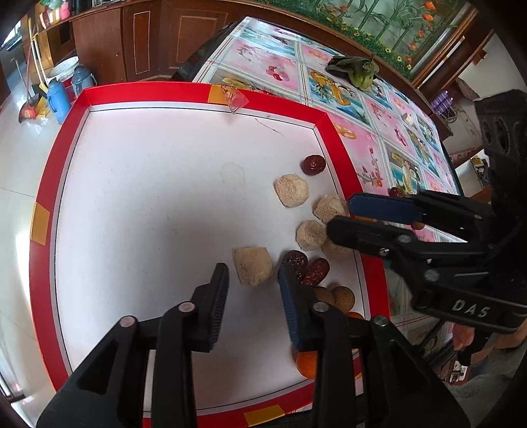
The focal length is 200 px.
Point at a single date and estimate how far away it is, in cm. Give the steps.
Pixel: (315, 165)
Endpoints: (309, 155), (317, 174)
Size in pixels = sqrt((317 - 309)^2 + (174 - 155)^2) = 21 px
True size ≈ 1.9 cm
Depth = focal length * true size / size in pixels = 200 * 1.9 / 21 = 18.1 cm
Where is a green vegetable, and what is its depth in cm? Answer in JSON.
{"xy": [361, 71], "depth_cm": 30.4}
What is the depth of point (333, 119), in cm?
25.6
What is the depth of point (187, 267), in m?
0.12
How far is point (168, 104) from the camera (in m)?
0.16
